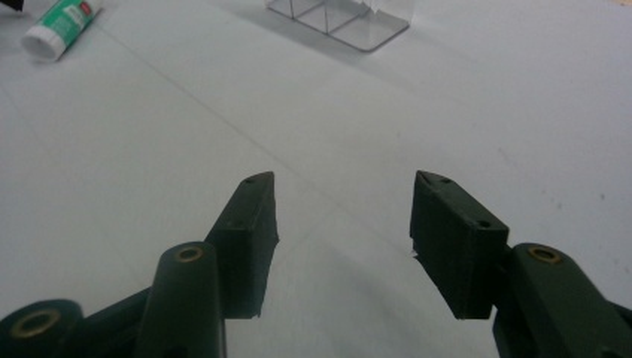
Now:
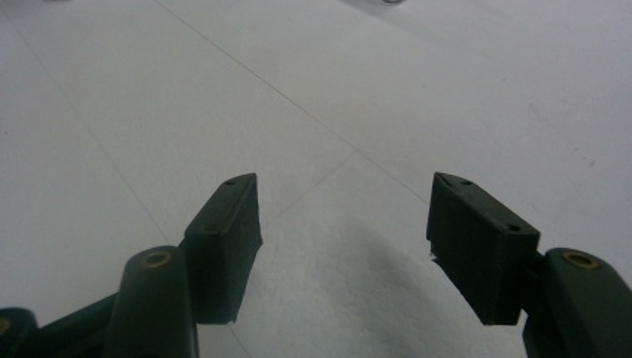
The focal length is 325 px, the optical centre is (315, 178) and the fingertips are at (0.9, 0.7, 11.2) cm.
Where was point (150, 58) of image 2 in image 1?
[137, 117]
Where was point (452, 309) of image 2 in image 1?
out of view
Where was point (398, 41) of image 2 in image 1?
[373, 89]
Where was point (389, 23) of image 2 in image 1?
[364, 71]
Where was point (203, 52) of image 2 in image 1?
[188, 110]
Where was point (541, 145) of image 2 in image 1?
[512, 189]
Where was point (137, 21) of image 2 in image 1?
[124, 80]
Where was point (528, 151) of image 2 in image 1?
[499, 196]
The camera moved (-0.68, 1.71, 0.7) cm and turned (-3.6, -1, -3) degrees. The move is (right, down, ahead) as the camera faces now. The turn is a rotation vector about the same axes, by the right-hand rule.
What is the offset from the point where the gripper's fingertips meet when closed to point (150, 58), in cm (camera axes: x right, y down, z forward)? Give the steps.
In image 1: (137, 117)
Lens distortion: small
Without the rotation = (137, 117) rotated by (3.6, 1, 3) degrees = (146, 87)
Parallax in y = 87 - 58 = 29 px
Pixels from centre = 87 - 178 = -91 px
Depth = (focal length × move down - pixels from centre × move ahead) / parallax = (325 × 1.71 - (-91) × 0.7) / 29 = (555.75 - (-63.7)) / 29 = 619.45 / 29 = 21.4 cm
Right of the camera = (x - centre x) × depth / focal length = (150 - 315) × 21.4 / 325 = -10.9 cm
Down from the camera = (y - centre y) × depth / focal length = (58 - 178) × 21.4 / 325 = -7.9 cm
From the fingertips = (right, down, depth) - fingertips = (-10.9, -7.9, 21.4) - (0.9, 0.7, 11.2) = (-11.8, -8.6, 10.2) cm
Between the fingers? no
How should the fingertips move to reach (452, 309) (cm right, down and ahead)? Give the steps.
In image 1: out of view, so can't triangulate
Estimated depth ≈ 11.8 cm
Right of the camera = (x - centre x) × depth / focal length = (452 - 315) × 11.8 / 325 = 5.0 cm
Down from the camera = (y - centre y) × depth / focal length = (309 - 178) × 11.8 / 325 = 4.8 cm
From the fingertips = (right, down, depth) - fingertips = (5.0, 4.8, 11.8) - (0.9, 0.7, 11.2) = (4.1, 4.1, 0.6) cm
Between the fingers? no
